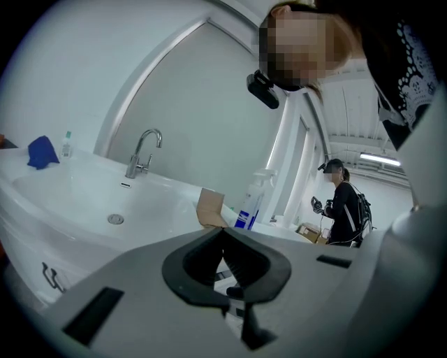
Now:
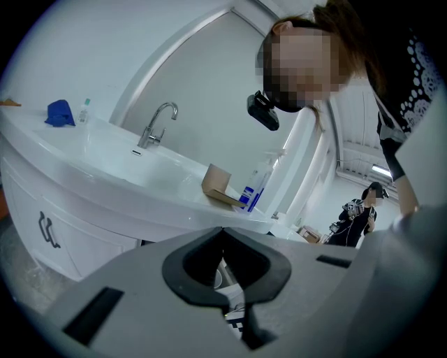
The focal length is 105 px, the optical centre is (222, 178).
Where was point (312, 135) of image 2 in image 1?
[298, 135]
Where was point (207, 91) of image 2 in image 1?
[190, 108]
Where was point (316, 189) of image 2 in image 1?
[309, 186]
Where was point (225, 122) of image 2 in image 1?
[212, 137]
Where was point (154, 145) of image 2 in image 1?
[142, 174]
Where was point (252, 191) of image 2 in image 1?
[247, 215]
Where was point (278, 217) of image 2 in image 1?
[276, 219]
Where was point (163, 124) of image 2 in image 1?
[149, 151]
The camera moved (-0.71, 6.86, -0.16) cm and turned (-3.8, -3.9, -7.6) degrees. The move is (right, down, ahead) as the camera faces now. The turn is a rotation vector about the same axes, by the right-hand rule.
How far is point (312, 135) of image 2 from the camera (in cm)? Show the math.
In image 1: (298, 135)
Lens distortion: too large to triangulate
Estimated depth ≈ 148.6 cm
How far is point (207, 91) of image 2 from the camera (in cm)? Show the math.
In image 1: (190, 108)
Lens distortion: too large to triangulate
Estimated depth ≈ 68.3 cm
